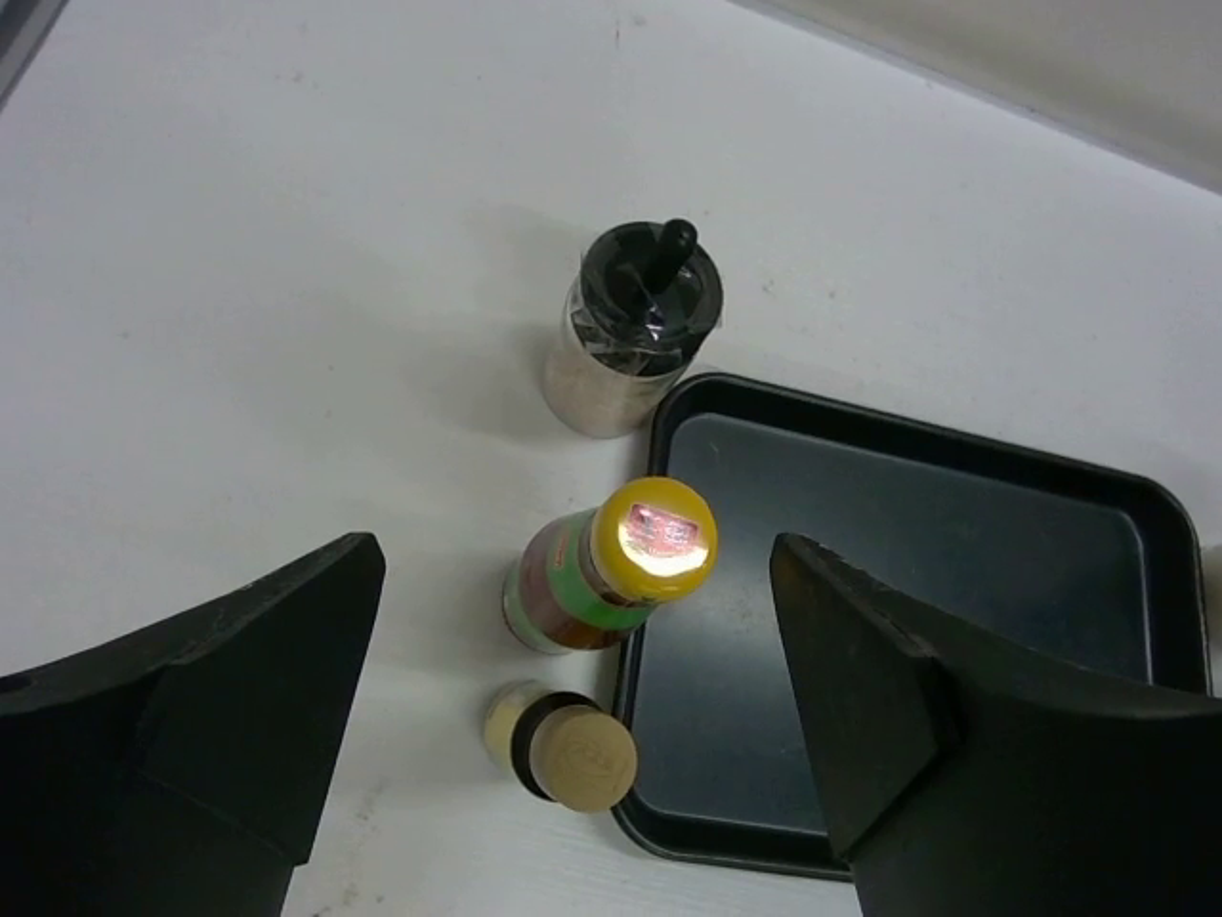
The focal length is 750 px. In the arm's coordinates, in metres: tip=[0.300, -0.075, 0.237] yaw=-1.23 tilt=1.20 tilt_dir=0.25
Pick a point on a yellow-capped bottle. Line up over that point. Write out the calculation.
Yellow-capped bottle: at (587, 581)
Going straight down, the gripper lands at: (476, 642)
Offset right in the image ≈ 0.019 m
Offset up in the image ≈ 0.006 m
Image right, in the arm's axes = (cos(yaw), sin(yaw)) = (cos(-1.23), sin(-1.23)) = (0.334, -0.942)
Image up, in the arm's axes = (-sin(yaw), cos(yaw)) = (0.942, 0.334)
Move = offset right × image right + offset up × image up = 0.019 × (0.334, -0.942) + 0.006 × (0.942, 0.334) = (0.012, -0.016) m
Target = tip + move = (0.300, -0.075) + (0.012, -0.016) = (0.312, -0.091) m
Distance to move = √(0.012² + (-0.016)²) = 0.02000 m
Already lined up (within 0.02 m)? 0.02000 ≥ 0.02, so no
